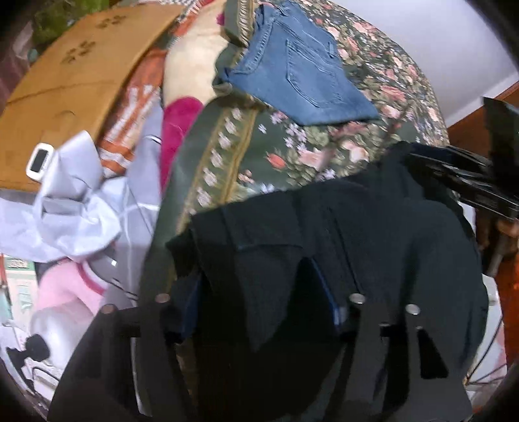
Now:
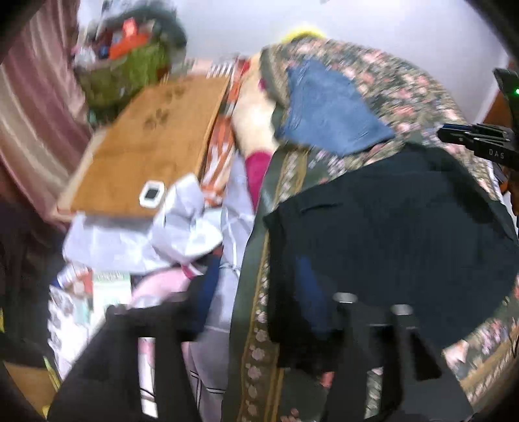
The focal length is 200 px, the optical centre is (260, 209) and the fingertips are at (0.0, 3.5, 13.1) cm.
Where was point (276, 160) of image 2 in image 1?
[209, 115]
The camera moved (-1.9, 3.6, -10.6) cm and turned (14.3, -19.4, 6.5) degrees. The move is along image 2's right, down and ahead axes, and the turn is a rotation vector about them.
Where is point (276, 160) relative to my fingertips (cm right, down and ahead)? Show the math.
In image 1: (209, 115)
Lens distortion: too large to triangulate
Estimated depth ≈ 29.2 cm
Right of the camera ≈ 2.5 cm
Down from the camera ≈ -7.4 cm
Offset = (right, down, depth) - fingertips = (2.5, -7.4, 29.2) - (0.0, 3.5, 13.1) = (2.5, -10.9, 16.1) cm
If I closed now, would that point be between the fingertips? no
